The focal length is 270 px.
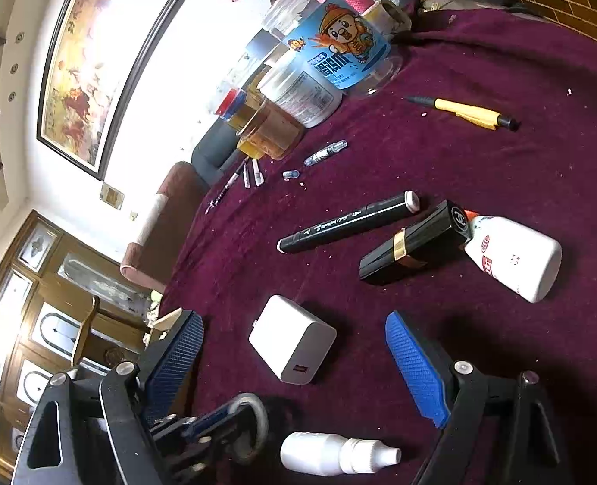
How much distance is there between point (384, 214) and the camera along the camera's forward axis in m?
0.171

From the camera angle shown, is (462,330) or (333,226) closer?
(462,330)

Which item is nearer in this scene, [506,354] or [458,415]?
[458,415]

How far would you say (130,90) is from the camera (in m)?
1.369

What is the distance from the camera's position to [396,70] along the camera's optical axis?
0.254 meters

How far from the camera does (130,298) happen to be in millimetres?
2862

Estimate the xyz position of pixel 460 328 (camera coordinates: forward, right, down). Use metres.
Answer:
(0.107, 0.079, 0.042)

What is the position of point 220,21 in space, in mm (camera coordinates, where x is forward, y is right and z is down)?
(1094, -441, -1283)

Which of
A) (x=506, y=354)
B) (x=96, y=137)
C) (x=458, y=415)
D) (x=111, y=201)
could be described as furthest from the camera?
(x=111, y=201)

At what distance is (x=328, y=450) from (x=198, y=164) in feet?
5.903

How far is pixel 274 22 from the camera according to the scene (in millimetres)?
227

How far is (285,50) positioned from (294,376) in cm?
46.5

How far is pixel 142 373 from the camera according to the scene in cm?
6.7

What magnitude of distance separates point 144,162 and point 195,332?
7.481 ft

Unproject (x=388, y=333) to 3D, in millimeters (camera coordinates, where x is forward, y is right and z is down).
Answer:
(112, 41, 41)

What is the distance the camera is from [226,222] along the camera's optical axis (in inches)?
19.19

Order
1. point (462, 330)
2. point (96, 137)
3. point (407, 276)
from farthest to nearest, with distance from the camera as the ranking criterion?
point (96, 137) > point (407, 276) > point (462, 330)

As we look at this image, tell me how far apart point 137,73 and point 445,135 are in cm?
194.6

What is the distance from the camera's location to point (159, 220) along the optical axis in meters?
1.506

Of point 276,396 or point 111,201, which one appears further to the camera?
point 111,201

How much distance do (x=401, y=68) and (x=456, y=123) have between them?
14.4 centimetres

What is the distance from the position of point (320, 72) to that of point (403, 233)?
26.5 cm

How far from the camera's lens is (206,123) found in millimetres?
1641
